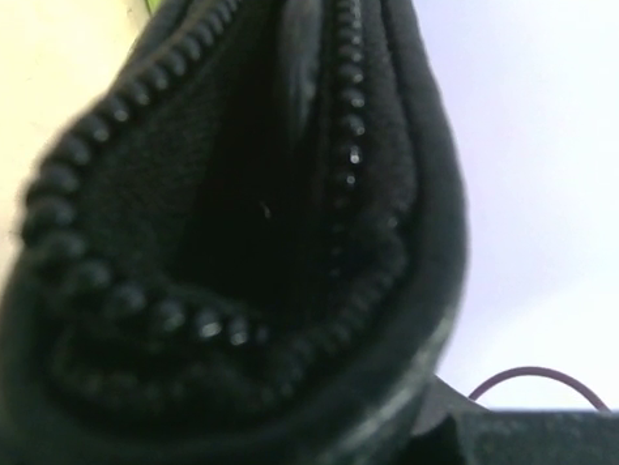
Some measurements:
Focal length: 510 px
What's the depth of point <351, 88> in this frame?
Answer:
Roughly 2.8 in from the viewpoint.
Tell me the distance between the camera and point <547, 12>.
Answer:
29.7 in from the camera.
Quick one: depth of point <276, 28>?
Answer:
That's 3.3 in.
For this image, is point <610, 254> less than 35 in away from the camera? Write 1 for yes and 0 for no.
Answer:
1
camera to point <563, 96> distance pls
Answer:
Its depth is about 29.2 in.
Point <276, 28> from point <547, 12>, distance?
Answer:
That's roughly 32.5 in.
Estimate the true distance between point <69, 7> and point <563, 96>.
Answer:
Approximately 26.1 in.
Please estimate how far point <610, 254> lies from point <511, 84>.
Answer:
Looks like 11.6 in.
